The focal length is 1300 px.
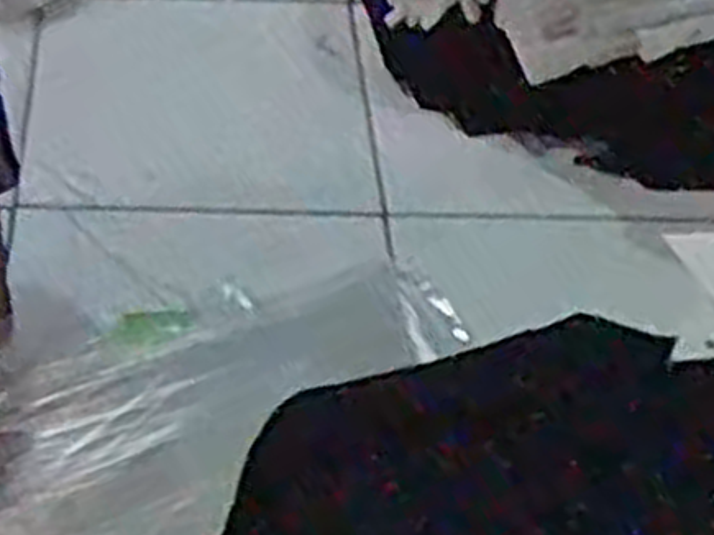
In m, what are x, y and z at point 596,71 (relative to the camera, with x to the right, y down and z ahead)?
(0.188, -0.156, 1.055)

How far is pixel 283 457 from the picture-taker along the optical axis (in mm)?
550

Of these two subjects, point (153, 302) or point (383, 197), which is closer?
point (153, 302)

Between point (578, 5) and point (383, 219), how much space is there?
8.75 inches

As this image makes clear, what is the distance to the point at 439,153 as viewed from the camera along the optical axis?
3.610 ft

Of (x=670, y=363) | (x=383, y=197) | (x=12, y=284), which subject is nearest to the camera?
(x=670, y=363)

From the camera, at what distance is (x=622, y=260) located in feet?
3.418

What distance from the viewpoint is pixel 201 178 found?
1.080m

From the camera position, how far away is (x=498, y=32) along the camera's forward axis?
1.070 meters

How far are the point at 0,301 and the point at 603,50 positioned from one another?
0.505 meters

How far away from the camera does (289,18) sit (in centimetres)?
121.8

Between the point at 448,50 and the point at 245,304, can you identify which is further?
the point at 448,50

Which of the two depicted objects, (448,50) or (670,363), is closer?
(670,363)

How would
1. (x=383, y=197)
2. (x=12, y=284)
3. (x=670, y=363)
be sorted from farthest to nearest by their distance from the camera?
(x=383, y=197)
(x=12, y=284)
(x=670, y=363)

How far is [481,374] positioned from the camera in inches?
21.58

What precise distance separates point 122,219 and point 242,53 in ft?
0.831

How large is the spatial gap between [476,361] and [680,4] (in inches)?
21.62

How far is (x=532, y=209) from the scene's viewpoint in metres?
1.062

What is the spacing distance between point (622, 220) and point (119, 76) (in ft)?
1.493

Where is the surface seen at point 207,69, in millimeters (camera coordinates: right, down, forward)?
(-136, -181, 1181)

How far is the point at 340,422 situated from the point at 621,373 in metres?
0.115

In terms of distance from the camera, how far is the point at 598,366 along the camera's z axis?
546 mm

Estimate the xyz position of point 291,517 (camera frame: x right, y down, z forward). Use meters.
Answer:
(-0.028, 0.105, 0.552)
